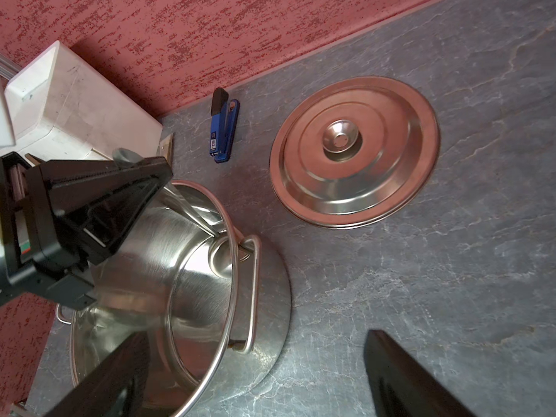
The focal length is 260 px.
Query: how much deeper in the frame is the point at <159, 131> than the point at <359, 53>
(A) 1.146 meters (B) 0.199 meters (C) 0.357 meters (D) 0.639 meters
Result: B
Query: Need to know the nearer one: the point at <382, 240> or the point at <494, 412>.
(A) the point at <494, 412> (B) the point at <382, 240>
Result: A
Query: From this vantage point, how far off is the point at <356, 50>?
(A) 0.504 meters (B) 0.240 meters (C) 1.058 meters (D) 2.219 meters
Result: A
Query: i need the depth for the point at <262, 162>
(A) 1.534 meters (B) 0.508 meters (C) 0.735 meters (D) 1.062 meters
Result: B
